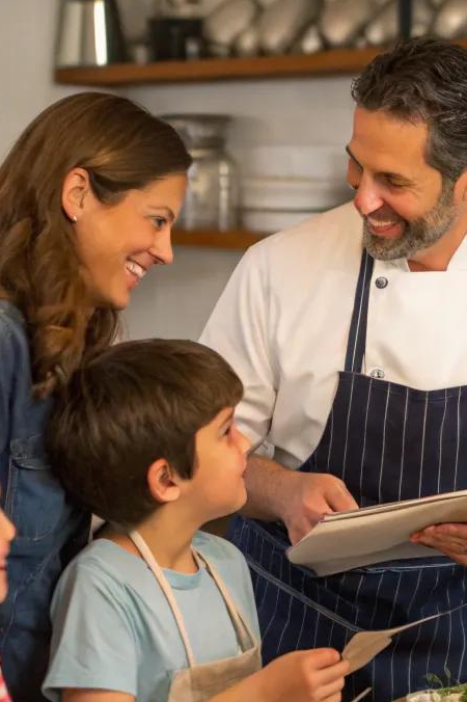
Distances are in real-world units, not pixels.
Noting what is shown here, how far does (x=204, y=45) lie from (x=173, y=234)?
587mm

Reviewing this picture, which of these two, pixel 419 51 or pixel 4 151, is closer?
pixel 419 51

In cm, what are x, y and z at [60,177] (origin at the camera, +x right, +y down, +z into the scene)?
(-21, -21, 232)

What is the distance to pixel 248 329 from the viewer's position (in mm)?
3029

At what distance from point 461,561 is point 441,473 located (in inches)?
9.5

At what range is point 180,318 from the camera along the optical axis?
6.06m

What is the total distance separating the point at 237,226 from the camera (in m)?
5.58

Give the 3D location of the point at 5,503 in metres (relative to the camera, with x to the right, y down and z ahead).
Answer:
(-0.28, 0.19, 2.28)

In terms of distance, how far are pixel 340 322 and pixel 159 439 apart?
784mm

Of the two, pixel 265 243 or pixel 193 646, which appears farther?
pixel 265 243

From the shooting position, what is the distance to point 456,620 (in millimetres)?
2825

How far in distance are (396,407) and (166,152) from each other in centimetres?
70

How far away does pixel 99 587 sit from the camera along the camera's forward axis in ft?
7.21

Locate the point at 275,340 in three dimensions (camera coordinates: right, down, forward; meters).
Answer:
(0.07, -0.02, 3.01)

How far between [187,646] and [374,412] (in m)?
0.76

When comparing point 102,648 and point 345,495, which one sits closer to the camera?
point 102,648

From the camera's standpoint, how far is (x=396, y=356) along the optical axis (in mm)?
2953

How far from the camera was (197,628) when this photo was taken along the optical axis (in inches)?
90.5

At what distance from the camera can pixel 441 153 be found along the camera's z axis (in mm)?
2806

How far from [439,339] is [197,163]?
2.66 m

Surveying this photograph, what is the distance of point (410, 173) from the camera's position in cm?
281

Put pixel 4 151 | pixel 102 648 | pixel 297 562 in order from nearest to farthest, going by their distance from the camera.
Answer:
1. pixel 102 648
2. pixel 297 562
3. pixel 4 151

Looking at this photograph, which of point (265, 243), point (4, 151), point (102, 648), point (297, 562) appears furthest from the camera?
point (4, 151)
